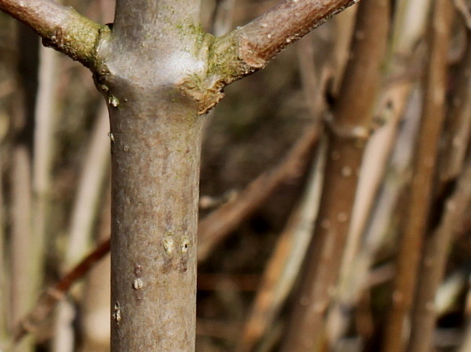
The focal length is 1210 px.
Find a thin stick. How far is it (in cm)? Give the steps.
Location: (58, 292)
Opposite edges: (12, 338), (109, 237)
Apparent size = √((109 - 12)² + (338 - 237)²) = 140 px
Real size ≈ 3.2 cm
Depth = focal length × real size / apparent size = 1210 × 3.2 / 140 = 27.7 cm
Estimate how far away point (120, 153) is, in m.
0.210
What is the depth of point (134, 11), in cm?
20.6
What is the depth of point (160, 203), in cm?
20.9
